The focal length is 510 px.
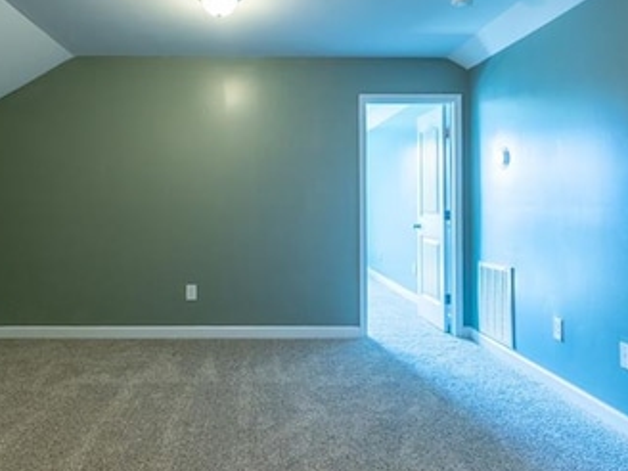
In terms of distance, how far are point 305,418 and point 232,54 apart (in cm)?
287

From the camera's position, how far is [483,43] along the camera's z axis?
3.61 meters

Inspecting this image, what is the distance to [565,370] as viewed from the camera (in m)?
2.81

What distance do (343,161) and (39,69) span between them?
8.10ft

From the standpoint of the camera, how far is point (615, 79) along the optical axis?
242 centimetres

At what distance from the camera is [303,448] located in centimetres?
220

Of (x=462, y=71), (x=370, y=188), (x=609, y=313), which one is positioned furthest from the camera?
(x=370, y=188)

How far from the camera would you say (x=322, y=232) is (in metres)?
4.14

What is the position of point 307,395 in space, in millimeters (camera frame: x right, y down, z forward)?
(-35, 906, 2843)

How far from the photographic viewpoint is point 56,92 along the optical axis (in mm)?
4130

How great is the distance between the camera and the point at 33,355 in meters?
3.63

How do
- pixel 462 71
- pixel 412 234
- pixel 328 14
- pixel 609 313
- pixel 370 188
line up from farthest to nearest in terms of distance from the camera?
pixel 370 188
pixel 412 234
pixel 462 71
pixel 328 14
pixel 609 313

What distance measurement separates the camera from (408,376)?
3178mm

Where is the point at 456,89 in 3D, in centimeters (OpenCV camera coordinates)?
(116, -118, 411)

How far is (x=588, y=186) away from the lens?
2609 millimetres

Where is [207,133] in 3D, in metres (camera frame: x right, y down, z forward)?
(-0.85, -0.82, 4.15)

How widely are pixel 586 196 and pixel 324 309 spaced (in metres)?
2.18

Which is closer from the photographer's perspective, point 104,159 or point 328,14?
point 328,14

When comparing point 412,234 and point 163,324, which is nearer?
point 163,324

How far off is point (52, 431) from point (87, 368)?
38.7 inches

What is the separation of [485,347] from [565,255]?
1.21 metres

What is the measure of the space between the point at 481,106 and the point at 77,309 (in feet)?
11.7

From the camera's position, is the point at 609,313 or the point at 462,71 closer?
the point at 609,313
